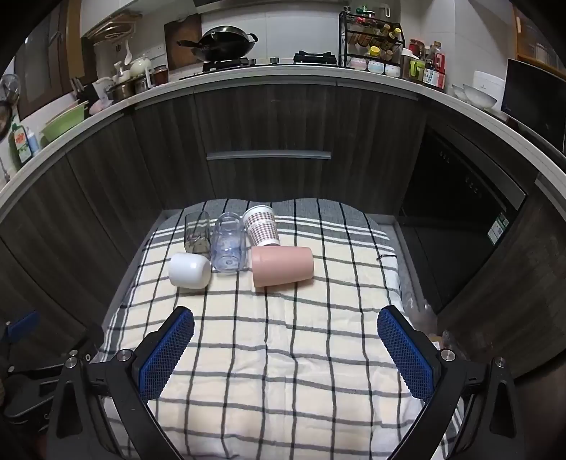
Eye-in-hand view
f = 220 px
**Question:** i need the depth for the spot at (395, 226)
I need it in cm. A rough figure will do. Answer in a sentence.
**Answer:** From where the picture was taken, the spot at (395, 226) is about 112 cm away.

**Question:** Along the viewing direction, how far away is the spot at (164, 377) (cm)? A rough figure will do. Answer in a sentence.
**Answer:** In camera coordinates, the spot at (164, 377) has a depth of 7 cm.

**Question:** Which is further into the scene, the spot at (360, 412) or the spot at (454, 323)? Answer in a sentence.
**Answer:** When the spot at (360, 412) and the spot at (454, 323) are compared by camera distance, the farther is the spot at (454, 323).

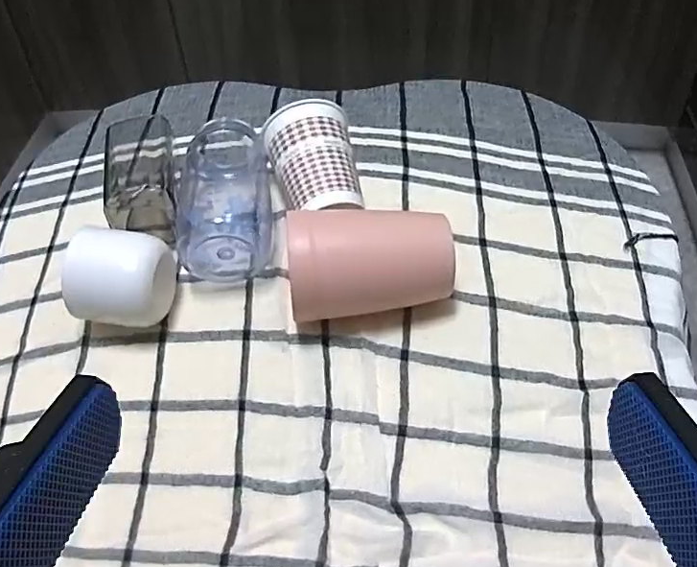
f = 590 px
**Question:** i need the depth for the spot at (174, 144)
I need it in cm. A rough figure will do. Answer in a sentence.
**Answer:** From where the picture was taken, the spot at (174, 144) is about 52 cm away.

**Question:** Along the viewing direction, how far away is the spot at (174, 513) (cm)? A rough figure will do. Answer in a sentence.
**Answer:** In camera coordinates, the spot at (174, 513) has a depth of 33 cm.

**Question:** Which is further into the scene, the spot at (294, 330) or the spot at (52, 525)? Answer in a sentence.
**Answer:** When the spot at (294, 330) and the spot at (52, 525) are compared by camera distance, the farther is the spot at (294, 330).

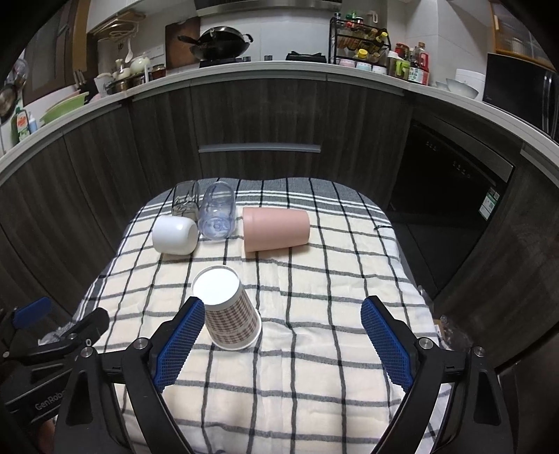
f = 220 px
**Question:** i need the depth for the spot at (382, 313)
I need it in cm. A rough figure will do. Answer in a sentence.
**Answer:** From where the picture was taken, the spot at (382, 313) is about 9 cm away.

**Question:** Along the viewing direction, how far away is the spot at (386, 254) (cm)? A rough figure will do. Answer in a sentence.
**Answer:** In camera coordinates, the spot at (386, 254) has a depth of 36 cm.

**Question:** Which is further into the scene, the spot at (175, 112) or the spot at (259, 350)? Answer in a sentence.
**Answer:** When the spot at (175, 112) and the spot at (259, 350) are compared by camera distance, the farther is the spot at (175, 112).

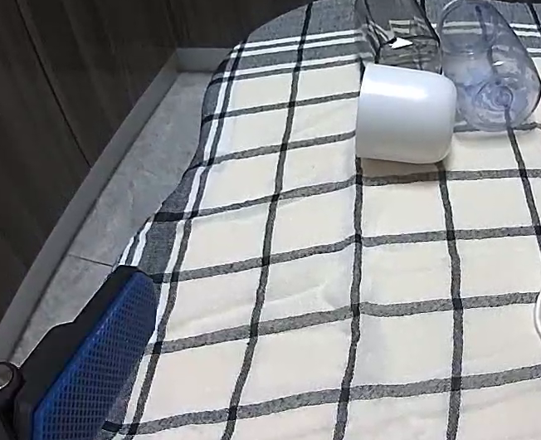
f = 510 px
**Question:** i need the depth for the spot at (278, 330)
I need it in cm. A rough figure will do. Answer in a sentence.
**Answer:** From where the picture was taken, the spot at (278, 330) is about 29 cm away.

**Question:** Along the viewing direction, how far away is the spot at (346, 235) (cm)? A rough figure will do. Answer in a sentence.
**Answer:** In camera coordinates, the spot at (346, 235) has a depth of 33 cm.

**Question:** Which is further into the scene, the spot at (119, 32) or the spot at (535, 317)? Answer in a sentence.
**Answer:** When the spot at (119, 32) and the spot at (535, 317) are compared by camera distance, the farther is the spot at (119, 32).

